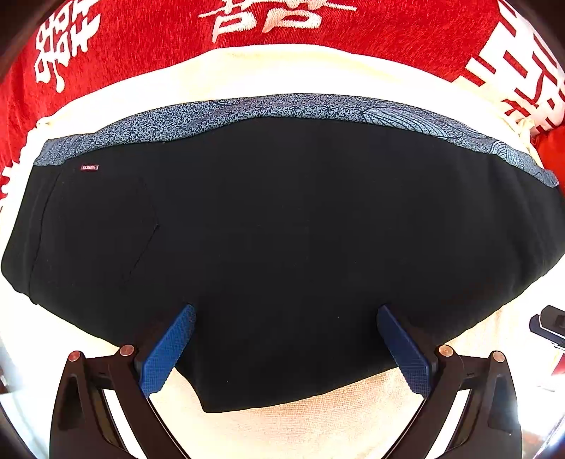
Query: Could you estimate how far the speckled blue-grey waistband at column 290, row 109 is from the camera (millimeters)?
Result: ~143 mm
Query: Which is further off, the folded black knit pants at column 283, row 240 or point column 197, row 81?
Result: point column 197, row 81
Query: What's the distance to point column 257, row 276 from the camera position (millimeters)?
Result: ~119 mm
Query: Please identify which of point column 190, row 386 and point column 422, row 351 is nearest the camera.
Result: point column 422, row 351
